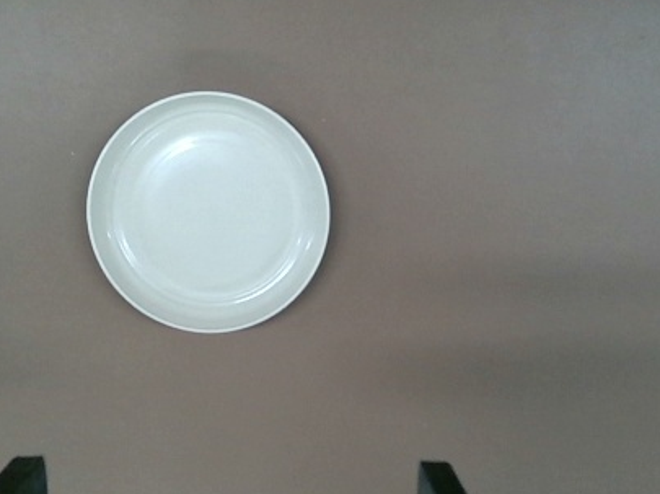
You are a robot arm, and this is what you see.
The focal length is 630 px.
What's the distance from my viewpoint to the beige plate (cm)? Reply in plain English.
Looking through the camera, the beige plate is about 53.6 centimeters away.
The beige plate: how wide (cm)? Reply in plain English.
The true width of the beige plate is 20.1 centimeters.
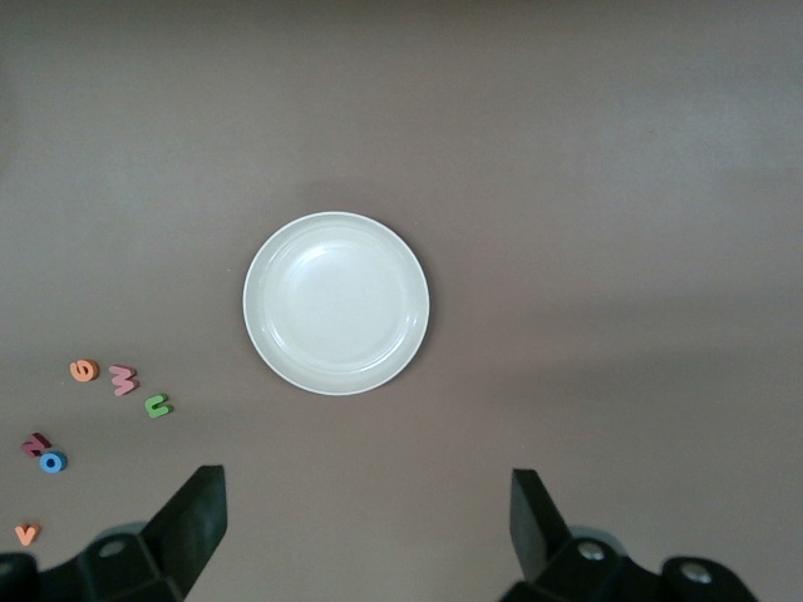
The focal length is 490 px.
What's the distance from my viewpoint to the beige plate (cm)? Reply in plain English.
Looking through the camera, the beige plate is about 53.9 centimeters away.
